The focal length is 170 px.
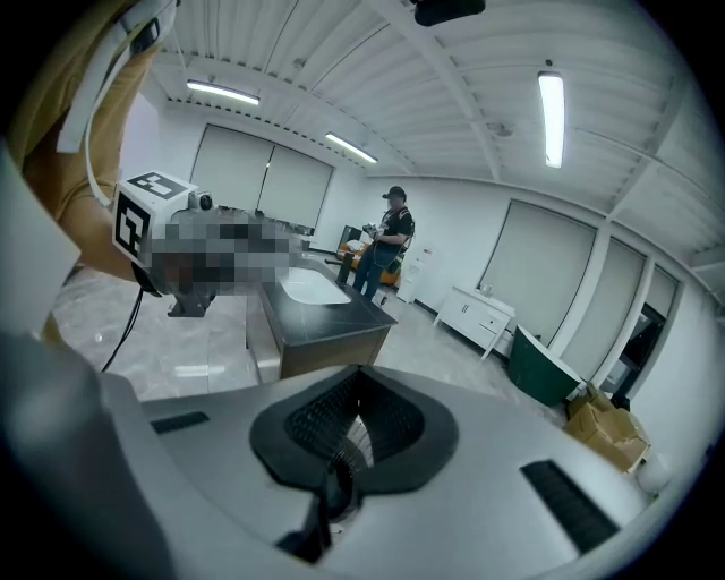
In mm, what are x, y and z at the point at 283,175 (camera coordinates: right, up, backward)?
(-2082, 3009, -3962)

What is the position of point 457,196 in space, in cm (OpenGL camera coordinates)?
(197.6, 182.2, -300.4)

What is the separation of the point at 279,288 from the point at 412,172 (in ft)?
13.804

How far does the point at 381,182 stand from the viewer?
4.619 meters

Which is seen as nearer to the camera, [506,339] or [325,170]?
[506,339]

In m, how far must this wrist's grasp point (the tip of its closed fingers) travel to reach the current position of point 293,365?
0.468

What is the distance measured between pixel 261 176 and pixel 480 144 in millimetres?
4792

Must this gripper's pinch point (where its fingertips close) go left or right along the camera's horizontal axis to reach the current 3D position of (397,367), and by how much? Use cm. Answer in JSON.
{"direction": "right", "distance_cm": 37.6}

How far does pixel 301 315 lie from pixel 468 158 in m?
3.538

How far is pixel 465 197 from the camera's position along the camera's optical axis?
288.3cm

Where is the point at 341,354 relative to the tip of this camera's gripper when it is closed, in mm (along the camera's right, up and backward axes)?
(-63, -202, -503)

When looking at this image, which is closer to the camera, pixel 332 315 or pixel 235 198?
pixel 332 315

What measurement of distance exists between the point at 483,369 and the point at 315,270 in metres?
2.450

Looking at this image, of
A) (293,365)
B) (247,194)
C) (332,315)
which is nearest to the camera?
(293,365)

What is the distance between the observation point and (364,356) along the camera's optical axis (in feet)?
2.387

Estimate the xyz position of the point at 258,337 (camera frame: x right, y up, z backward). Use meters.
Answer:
(-0.495, -0.251, -0.747)

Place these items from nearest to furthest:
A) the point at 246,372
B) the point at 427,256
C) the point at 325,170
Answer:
the point at 246,372 < the point at 427,256 < the point at 325,170

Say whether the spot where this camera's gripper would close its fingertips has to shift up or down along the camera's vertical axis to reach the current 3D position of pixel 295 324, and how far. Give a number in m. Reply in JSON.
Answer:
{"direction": "down", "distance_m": 0.068}

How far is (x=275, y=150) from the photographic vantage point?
11.617 ft

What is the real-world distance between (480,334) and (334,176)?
530.6 centimetres

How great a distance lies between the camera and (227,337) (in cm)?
118.6

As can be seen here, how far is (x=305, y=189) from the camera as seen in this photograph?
443.7cm

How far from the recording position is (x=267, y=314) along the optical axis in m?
0.580

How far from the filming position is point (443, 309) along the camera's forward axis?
8.868 ft

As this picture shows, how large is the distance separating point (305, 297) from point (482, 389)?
2119 millimetres

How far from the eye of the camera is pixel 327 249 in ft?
18.312

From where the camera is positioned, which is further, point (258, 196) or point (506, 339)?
point (258, 196)
